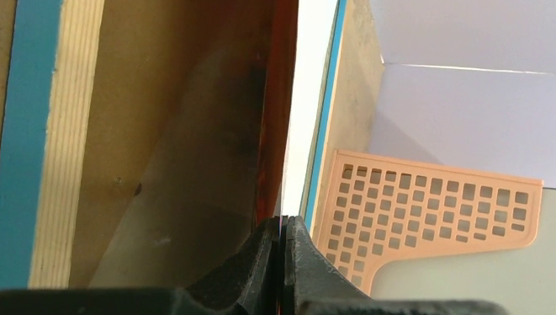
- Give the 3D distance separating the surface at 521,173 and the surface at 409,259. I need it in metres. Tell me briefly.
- About 0.441 m apart.
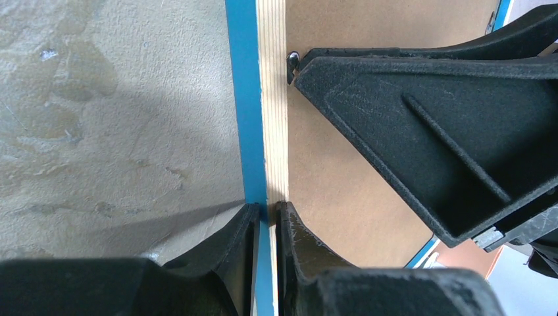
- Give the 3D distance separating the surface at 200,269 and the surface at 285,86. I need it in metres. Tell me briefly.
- About 0.093 m apart.
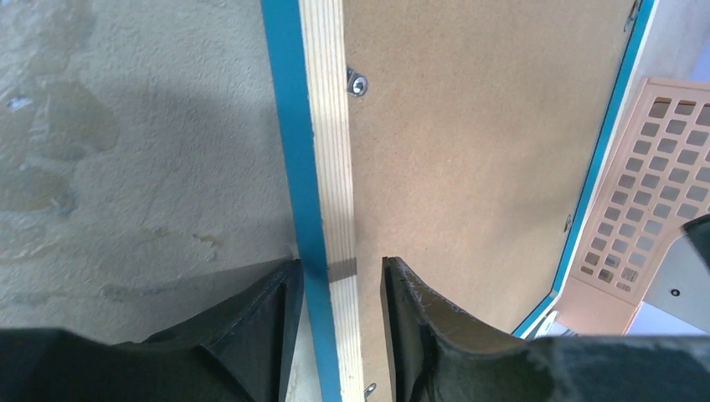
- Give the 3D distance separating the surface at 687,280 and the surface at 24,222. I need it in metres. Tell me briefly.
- About 0.552 m apart.
